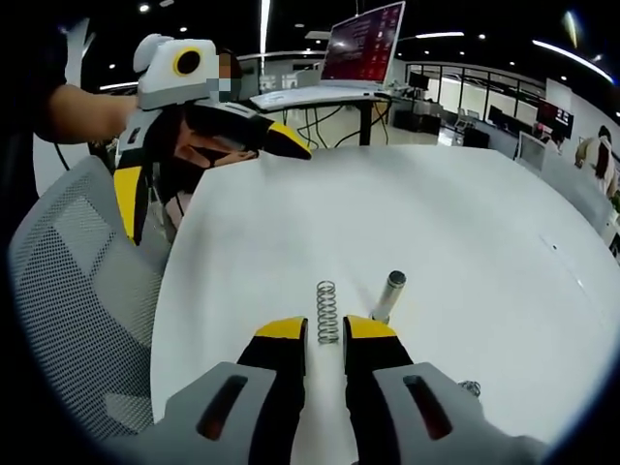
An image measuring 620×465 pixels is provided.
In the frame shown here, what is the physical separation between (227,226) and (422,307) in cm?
24.3

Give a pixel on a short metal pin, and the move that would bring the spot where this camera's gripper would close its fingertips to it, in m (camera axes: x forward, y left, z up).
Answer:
(390, 294), offset (-0.008, -0.041, 0.021)

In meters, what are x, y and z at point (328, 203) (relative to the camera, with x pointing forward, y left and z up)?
(0.284, -0.014, 0.035)

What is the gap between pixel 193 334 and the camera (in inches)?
5.27

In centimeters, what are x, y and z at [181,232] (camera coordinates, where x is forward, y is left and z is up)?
(24.2, 19.2, -0.6)

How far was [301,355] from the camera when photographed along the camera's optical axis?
0.072 metres

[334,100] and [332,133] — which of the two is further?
[332,133]

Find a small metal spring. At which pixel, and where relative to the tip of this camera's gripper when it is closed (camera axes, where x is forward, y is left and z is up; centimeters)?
(326,308), offset (3.3, -0.3, -0.3)

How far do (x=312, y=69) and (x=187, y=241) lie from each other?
19.363 feet

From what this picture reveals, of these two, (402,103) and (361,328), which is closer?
(361,328)

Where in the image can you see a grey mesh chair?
(77, 292)

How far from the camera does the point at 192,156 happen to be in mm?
200

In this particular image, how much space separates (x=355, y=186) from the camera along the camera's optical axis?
323 millimetres

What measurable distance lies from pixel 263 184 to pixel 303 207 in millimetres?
106

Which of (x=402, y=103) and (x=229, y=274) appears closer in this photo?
(x=229, y=274)

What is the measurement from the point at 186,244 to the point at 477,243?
1.229 ft

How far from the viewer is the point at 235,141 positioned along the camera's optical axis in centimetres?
17.6

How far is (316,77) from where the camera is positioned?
14.559 feet

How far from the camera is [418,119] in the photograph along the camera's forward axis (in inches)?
154.84

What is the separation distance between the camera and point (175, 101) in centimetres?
12.3
